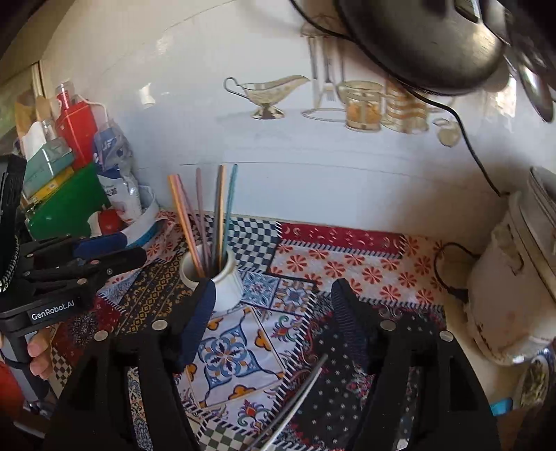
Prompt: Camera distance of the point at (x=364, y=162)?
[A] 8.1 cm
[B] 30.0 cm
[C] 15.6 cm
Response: B

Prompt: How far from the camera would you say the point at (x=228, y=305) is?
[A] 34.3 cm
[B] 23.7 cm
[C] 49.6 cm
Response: A

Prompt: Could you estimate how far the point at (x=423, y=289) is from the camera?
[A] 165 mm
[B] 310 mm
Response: B

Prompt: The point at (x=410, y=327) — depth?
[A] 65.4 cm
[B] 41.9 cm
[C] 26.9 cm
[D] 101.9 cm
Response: C

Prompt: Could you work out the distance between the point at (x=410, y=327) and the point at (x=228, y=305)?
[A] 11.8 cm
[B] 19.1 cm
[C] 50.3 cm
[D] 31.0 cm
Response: D

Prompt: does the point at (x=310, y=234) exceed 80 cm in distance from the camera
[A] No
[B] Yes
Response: A

